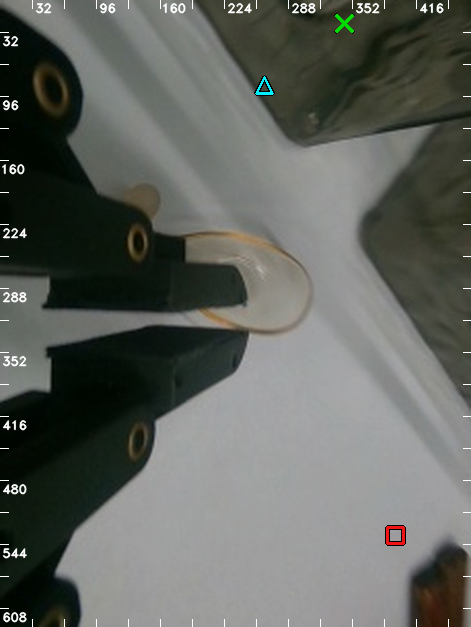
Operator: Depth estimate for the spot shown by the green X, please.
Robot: It's about 9.1 cm away.
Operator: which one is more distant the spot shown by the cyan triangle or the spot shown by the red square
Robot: The spot shown by the red square, I'd say.
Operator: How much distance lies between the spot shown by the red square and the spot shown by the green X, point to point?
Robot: Around 20.6 cm.
